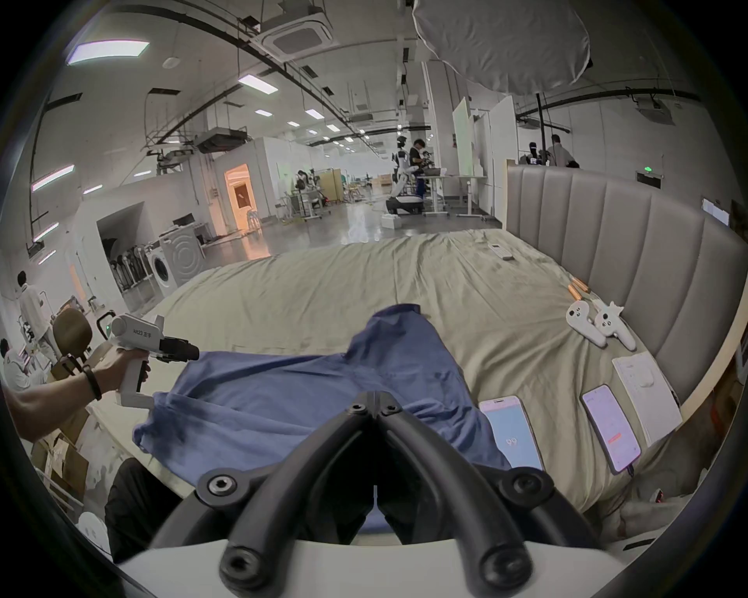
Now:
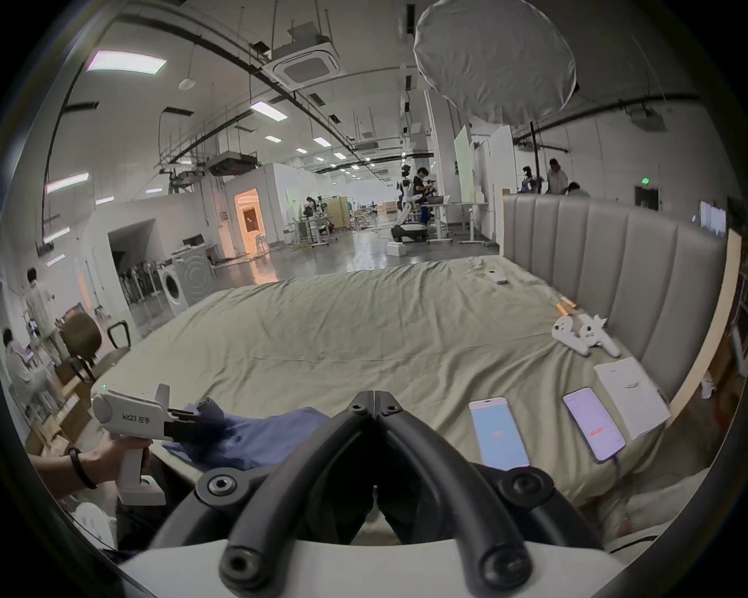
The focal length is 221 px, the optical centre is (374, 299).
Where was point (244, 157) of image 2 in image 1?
[233, 132]
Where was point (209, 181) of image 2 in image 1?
[197, 159]
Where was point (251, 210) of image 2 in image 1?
[242, 186]
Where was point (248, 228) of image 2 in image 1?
[239, 204]
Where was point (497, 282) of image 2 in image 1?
[502, 257]
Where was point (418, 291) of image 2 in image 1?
[415, 266]
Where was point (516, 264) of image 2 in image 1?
[521, 240]
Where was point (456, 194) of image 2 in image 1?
[453, 167]
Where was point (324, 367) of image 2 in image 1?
[309, 355]
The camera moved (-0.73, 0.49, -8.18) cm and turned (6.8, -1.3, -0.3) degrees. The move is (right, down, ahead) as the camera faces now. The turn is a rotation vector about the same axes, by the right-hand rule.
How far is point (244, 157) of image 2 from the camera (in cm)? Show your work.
In image 1: (233, 132)
Lens distortion: too large to triangulate
Depth ≈ 535.4 cm
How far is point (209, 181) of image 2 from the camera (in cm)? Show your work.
In image 1: (197, 159)
Lens distortion: too large to triangulate
Depth ≈ 549.9 cm
